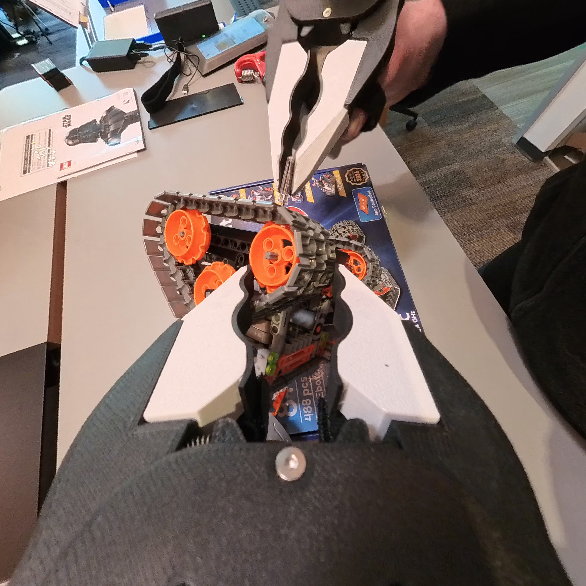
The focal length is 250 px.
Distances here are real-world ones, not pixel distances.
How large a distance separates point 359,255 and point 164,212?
0.515 feet

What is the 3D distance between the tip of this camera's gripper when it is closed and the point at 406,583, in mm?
130

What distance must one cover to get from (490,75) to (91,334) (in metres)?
2.85

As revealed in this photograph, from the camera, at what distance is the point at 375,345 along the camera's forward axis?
8.1 cm

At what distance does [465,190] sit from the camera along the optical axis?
150.7 centimetres

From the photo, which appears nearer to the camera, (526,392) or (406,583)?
(406,583)

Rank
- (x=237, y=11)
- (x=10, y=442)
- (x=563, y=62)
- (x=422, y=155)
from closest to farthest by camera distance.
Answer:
(x=10, y=442) < (x=237, y=11) < (x=422, y=155) < (x=563, y=62)

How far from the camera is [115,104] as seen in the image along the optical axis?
527 mm

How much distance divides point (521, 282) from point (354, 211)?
0.21 metres

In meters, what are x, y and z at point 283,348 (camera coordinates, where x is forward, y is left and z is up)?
(0.158, 0.006, -0.035)

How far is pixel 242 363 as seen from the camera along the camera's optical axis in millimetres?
75

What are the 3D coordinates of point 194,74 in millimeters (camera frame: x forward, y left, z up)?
(541, 217, 481)

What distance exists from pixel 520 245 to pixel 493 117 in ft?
6.74

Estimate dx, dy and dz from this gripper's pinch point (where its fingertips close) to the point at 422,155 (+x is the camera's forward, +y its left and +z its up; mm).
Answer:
(1483, -861, 899)

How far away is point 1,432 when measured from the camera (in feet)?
1.02

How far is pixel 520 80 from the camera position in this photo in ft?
5.85

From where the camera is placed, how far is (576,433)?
25.9 cm

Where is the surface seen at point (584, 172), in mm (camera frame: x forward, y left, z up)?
(229, -272, 112)

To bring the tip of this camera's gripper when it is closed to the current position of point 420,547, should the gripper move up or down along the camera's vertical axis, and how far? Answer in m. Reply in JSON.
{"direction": "down", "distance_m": 0.056}

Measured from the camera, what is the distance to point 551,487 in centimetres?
24.5

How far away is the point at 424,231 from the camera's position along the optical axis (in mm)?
358

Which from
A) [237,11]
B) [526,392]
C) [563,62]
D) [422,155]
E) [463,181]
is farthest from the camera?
[563,62]

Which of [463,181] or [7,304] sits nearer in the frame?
[7,304]

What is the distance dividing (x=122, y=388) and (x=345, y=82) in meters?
0.21

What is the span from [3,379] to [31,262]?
18.4 cm

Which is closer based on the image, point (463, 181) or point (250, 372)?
point (250, 372)

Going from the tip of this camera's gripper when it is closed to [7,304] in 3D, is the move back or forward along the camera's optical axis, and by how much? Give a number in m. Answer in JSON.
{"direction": "forward", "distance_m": 0.228}
